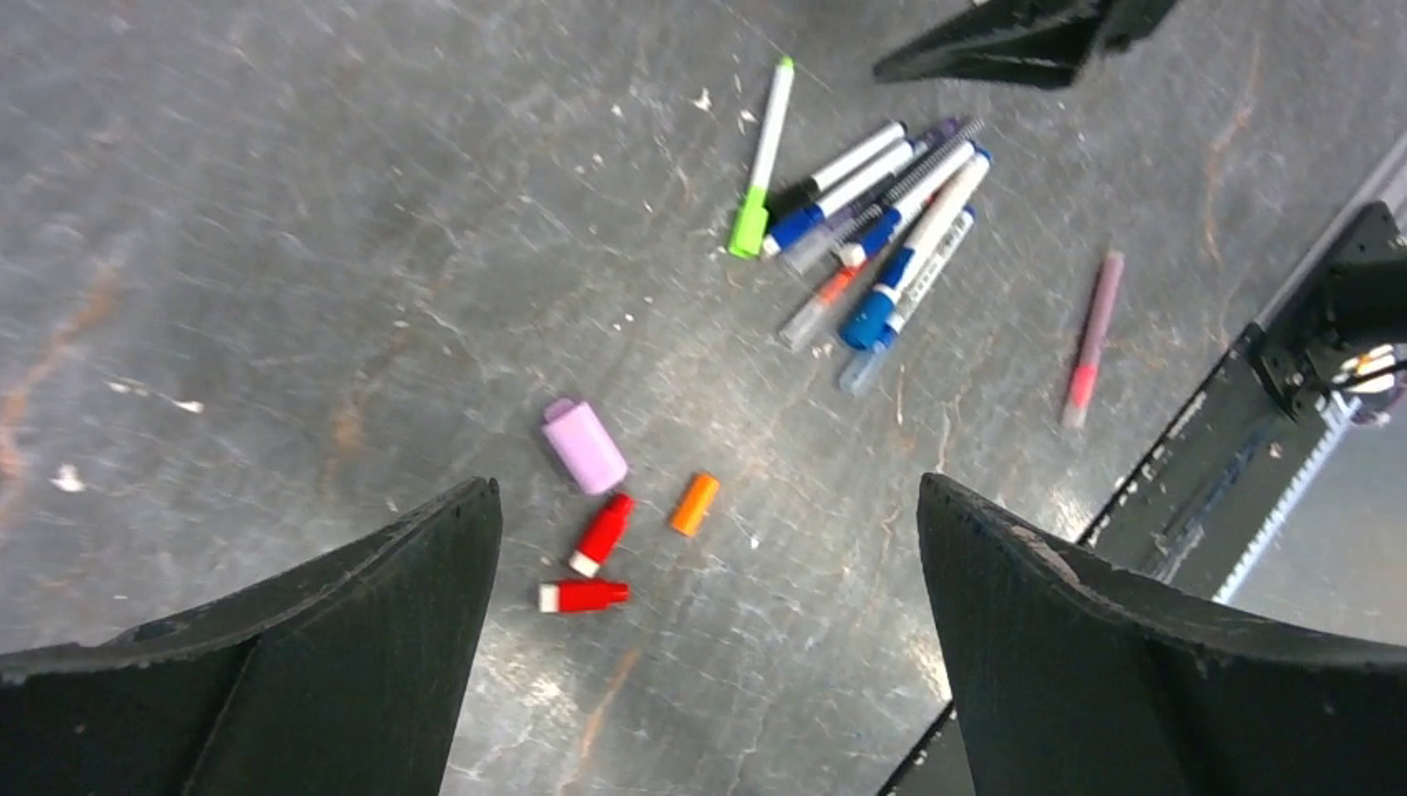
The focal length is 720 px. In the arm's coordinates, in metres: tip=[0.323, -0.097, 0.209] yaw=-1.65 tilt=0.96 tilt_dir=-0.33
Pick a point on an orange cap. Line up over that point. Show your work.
Orange cap: at (701, 493)
Going straight down, the gripper lands at: (576, 455)
Offset right in the picture: about 0.063 m
Offset up in the picture: about -0.020 m
Picture right, in the arm's axes = (cos(yaw), sin(yaw)) = (cos(-1.65), sin(-1.65)) = (-0.079, -0.997)
Picture up, in the arm's axes = (-sin(yaw), cos(yaw)) = (0.997, -0.079)
Move = offset right * picture right + offset up * picture up = 0.063 * (-0.079, -0.997) + (-0.020) * (0.997, -0.079) = (-0.025, -0.061) m
Goal = tip + move = (0.323, -0.097) + (-0.025, -0.061) = (0.298, -0.158) m
Distance to move = sqrt((-0.025)^2 + (-0.061)^2) = 0.066 m
Lined up before moving (within 0.02 m)? 0.066 >= 0.02, so no
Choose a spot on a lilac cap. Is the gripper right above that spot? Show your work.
Lilac cap: at (573, 430)
Going straight down, the gripper lands at: (576, 455)
Offset right in the picture: about -0.001 m
Offset up in the picture: about 0.011 m
Picture right, in the arm's axes = (cos(yaw), sin(yaw)) = (cos(-1.65), sin(-1.65)) = (-0.079, -0.997)
Picture up, in the arm's axes = (-sin(yaw), cos(yaw)) = (0.997, -0.079)
Move = offset right * picture right + offset up * picture up = -0.001 * (-0.079, -0.997) + 0.011 * (0.997, -0.079) = (0.011, 0.000) m
Goal = tip + move = (0.323, -0.097) + (0.011, 0.000) = (0.334, -0.097) m
Distance to move = sqrt(0.011^2 + 0.000^2) = 0.011 m
Lined up (within 0.02 m)? 0.011 < 0.02, so yes
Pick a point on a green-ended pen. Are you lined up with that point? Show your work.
Green-ended pen: at (749, 224)
Going straight down, the gripper lands at: (576, 455)
Offset right in the picture: about 0.087 m
Offset up in the picture: about 0.113 m
Picture right, in the arm's axes = (cos(yaw), sin(yaw)) = (cos(-1.65), sin(-1.65)) = (-0.079, -0.997)
Picture up, in the arm's axes = (-sin(yaw), cos(yaw)) = (0.997, -0.079)
Move = offset right * picture right + offset up * picture up = 0.087 * (-0.079, -0.997) + 0.113 * (0.997, -0.079) = (0.106, -0.096) m
Goal = tip + move = (0.323, -0.097) + (0.106, -0.096) = (0.429, -0.193) m
Distance to move = sqrt(0.106^2 + (-0.096)^2) = 0.143 m
Lined up (within 0.02 m)? 0.143 >= 0.02, so no
